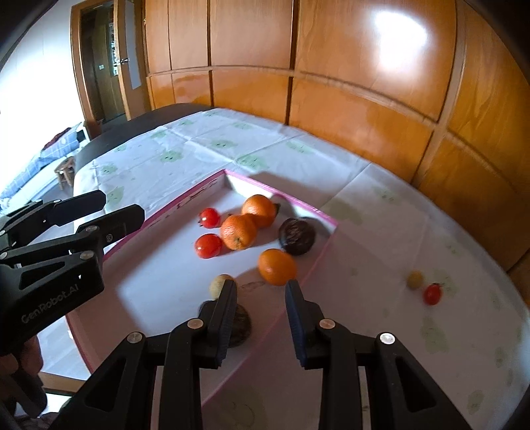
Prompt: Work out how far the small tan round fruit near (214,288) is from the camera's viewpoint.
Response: 18.0 centimeters

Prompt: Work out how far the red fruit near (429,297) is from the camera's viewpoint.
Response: 18.4 centimeters

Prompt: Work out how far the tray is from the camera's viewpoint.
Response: 20.1 centimeters

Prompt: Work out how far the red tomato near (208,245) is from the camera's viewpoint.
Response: 21.0 centimeters

